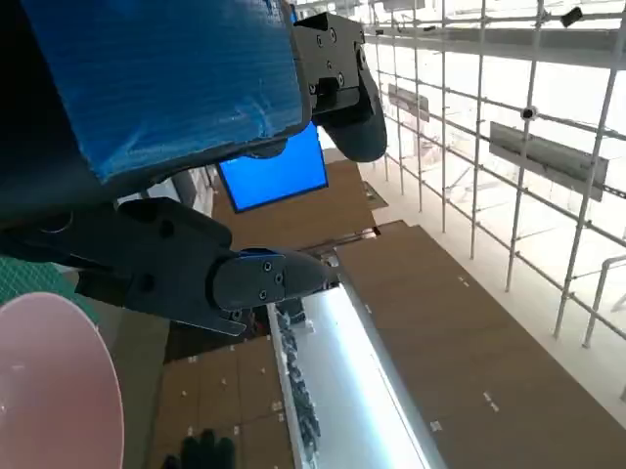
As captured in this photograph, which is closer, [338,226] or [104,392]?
[104,392]

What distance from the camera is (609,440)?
86.00 inches

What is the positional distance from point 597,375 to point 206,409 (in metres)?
2.80

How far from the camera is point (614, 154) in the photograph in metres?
2.78

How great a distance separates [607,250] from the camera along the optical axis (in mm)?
2938

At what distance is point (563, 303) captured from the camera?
3.21 meters

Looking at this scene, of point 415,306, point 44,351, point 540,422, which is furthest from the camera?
point 415,306

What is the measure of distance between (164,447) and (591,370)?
9.973 feet

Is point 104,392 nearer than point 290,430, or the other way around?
point 104,392

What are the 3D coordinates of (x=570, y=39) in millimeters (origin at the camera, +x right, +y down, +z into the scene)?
(1999, -1526, 2932)

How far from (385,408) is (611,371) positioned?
65.40 inches

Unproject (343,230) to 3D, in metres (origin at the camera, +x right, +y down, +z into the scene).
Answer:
(0.321, -0.069, 3.852)

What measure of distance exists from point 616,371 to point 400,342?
1.54m

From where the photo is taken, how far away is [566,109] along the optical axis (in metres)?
3.11

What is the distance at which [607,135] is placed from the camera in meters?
2.78

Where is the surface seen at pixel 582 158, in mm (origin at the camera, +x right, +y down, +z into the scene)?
(2162, -625, 3032)

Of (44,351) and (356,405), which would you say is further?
(356,405)

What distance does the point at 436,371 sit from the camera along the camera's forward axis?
2.65 metres

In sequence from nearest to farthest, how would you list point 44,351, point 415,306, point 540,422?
point 44,351
point 540,422
point 415,306

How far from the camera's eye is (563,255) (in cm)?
331.5

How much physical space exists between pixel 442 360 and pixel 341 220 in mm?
1648

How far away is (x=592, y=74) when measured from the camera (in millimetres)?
2867

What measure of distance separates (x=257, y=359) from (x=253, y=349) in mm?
109
